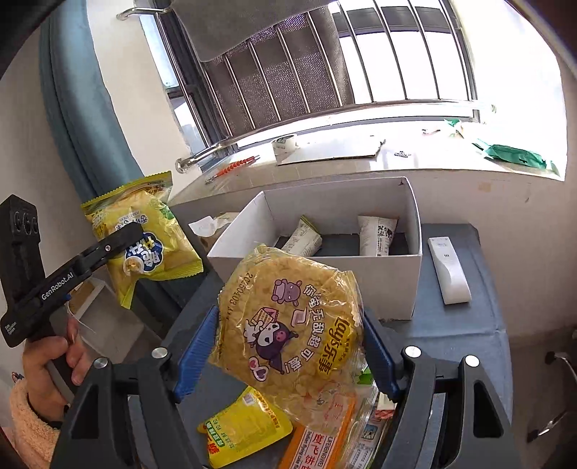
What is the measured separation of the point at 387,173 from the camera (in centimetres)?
37.2

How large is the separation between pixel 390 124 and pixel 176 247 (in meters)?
0.867

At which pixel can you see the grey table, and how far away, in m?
(450,332), 0.218 m

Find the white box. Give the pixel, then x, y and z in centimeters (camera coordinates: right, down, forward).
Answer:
(382, 274), at (10.6, 2.7, 22.2)

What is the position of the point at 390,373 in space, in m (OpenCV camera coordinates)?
(0.039, 0.046, 0.066)

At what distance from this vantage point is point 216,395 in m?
0.255

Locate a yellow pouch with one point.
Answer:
(245, 425)

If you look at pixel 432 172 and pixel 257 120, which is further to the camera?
pixel 257 120

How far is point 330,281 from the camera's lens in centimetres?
10.7

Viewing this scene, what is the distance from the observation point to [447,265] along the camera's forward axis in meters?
0.273

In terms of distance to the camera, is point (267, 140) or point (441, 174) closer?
point (441, 174)

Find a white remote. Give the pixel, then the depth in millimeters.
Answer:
(449,268), 266 millimeters

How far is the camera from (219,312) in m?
0.114

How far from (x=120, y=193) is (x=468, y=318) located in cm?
44.4

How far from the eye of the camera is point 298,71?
63.1 cm

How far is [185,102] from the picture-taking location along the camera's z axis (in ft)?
2.630

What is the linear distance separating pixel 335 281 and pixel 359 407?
6.45 inches

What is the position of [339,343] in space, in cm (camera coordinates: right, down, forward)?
(2.6, 4.4, 9.4)

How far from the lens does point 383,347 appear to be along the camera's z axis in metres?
0.079

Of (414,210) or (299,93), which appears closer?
(414,210)

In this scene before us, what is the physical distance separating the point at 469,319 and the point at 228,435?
0.344m
